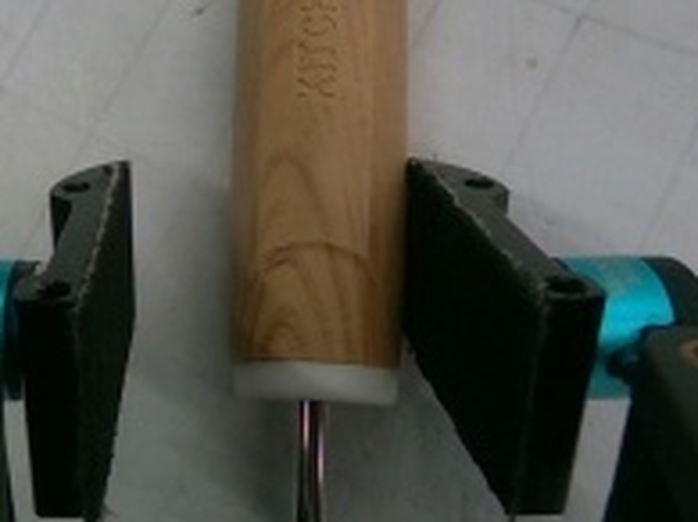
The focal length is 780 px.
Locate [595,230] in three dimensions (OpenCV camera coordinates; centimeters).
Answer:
(3.2, -0.4, 11.3)

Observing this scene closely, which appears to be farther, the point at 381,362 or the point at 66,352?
the point at 381,362

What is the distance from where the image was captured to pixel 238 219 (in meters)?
0.101

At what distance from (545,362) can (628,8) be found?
2.70 inches

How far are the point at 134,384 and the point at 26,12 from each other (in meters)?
0.066

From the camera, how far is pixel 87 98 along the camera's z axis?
0.120 m

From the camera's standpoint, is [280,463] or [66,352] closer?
[66,352]

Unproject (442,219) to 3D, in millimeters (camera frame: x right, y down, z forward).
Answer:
(9, -5, 87)

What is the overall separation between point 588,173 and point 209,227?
0.054 metres

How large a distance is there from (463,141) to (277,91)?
0.028 m

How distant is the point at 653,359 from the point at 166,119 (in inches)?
3.04

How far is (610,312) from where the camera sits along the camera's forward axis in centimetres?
7.9

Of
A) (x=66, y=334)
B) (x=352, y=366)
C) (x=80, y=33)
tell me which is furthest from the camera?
(x=80, y=33)

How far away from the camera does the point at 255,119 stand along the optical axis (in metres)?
0.107

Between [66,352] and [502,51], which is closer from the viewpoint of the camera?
[66,352]

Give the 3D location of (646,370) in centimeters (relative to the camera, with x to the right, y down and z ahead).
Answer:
(2.4, 0.9, 7.2)

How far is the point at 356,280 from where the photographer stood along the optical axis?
0.304 ft

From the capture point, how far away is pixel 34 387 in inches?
2.59

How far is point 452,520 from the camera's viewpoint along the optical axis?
10.8 cm

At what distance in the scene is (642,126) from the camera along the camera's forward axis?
116 millimetres

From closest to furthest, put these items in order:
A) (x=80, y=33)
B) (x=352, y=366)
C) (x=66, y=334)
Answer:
(x=66, y=334) < (x=352, y=366) < (x=80, y=33)

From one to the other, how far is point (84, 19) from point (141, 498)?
77 millimetres

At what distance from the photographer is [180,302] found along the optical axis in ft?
0.374
